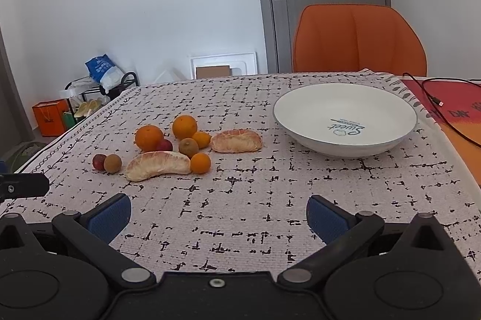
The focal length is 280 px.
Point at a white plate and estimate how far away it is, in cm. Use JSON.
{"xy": [347, 121], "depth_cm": 38.1}
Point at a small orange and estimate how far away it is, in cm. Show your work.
Location: (149, 135)
Opposite edges: (138, 147), (158, 127)
Size in the image = sqrt((158 - 138)**2 + (147 - 127)**2) = 28 px
Actual size ~ 4.0 cm
Depth = focal length * actual size / size in the image = 280 * 4.0 / 28 = 40.0 cm
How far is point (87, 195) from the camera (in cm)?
31.8
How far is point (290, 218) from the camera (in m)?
0.244
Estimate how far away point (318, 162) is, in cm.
31.3
